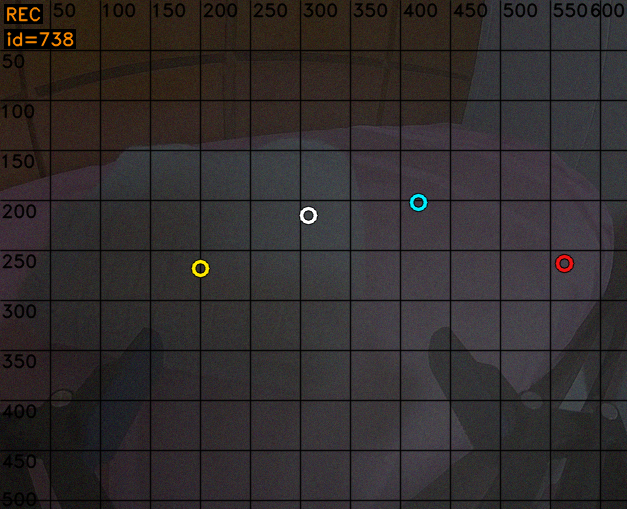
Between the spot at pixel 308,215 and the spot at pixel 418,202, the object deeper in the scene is the spot at pixel 418,202.
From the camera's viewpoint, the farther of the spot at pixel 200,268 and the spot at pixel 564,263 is the spot at pixel 564,263.
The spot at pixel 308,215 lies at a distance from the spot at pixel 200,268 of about ninety-four millimetres.
